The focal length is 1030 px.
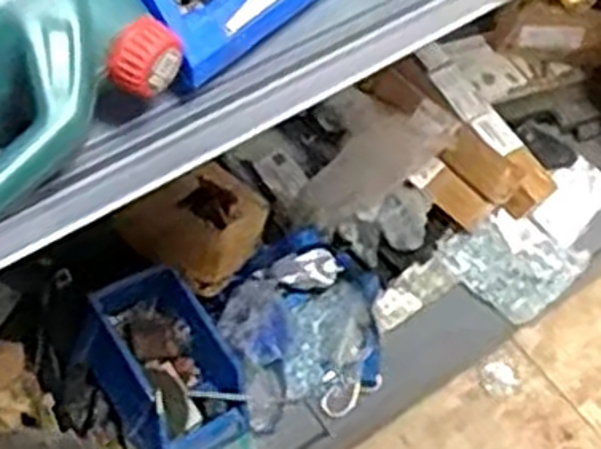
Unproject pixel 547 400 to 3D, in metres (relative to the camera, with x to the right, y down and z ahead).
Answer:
(0.381, 0.269, 1.637)

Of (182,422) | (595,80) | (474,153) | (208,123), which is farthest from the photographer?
(595,80)

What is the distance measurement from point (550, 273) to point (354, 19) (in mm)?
964

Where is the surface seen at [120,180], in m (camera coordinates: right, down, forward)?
(-0.117, -0.028, 0.662)

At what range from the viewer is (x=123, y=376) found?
1443 mm

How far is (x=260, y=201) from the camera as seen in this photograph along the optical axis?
1435 mm

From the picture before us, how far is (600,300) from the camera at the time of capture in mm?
1695

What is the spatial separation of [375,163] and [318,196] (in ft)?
0.328

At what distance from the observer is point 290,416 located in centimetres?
146.2

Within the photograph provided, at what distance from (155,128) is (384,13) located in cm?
19.3

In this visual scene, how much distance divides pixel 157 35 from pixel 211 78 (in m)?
0.081

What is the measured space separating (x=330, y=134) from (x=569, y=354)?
512 mm

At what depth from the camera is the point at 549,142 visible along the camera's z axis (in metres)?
1.662

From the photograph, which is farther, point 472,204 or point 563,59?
point 563,59

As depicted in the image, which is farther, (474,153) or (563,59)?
(563,59)

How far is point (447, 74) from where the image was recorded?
1.611 metres

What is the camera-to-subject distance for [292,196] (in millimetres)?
1636

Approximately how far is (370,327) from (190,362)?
0.869 feet

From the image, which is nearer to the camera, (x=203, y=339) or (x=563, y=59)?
(x=203, y=339)

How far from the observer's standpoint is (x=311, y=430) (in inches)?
57.67

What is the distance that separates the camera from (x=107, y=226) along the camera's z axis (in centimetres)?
147.5

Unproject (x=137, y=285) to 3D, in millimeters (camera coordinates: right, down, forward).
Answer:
(-228, 85, 1449)

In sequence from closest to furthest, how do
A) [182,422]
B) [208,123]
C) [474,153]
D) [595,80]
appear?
[208,123], [182,422], [474,153], [595,80]
